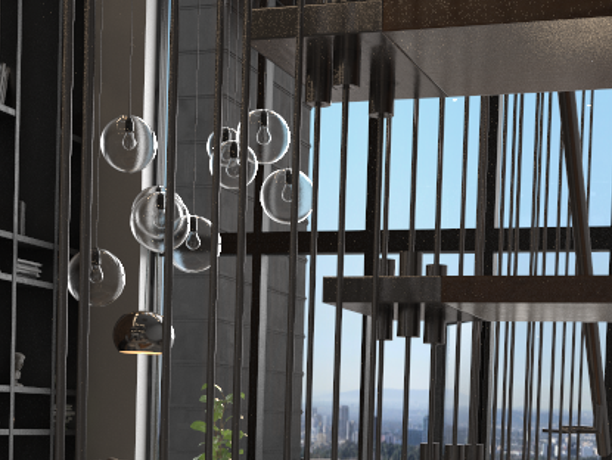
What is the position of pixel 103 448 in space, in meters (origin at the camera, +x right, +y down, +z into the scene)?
(-1.51, 1.62, 9.55)

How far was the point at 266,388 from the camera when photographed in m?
9.46

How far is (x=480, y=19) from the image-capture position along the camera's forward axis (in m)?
1.19

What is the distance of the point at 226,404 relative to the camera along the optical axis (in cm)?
955

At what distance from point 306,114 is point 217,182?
8.57 meters

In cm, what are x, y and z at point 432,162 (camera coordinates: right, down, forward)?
(89, -45, 926)

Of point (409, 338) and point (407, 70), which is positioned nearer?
point (407, 70)

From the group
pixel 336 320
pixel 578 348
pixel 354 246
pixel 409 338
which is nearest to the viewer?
pixel 336 320

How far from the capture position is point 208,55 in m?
10.00

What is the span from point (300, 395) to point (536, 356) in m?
1.75

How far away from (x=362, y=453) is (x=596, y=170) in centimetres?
251

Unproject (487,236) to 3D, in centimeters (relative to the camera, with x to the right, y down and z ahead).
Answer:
(124, 5, 893)

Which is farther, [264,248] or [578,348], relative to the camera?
[264,248]

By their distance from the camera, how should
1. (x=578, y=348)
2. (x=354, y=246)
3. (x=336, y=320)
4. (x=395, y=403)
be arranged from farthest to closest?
(x=395, y=403) > (x=354, y=246) > (x=578, y=348) > (x=336, y=320)

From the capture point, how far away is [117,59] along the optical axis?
9.96 meters

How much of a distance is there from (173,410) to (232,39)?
2764 millimetres

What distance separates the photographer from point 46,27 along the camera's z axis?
9.63 meters

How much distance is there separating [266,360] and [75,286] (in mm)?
4286

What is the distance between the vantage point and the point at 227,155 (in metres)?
5.16

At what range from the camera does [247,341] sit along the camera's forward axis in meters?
9.56

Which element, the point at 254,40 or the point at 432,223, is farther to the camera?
the point at 432,223

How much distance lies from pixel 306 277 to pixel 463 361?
51.0 inches

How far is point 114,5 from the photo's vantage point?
10.0 metres
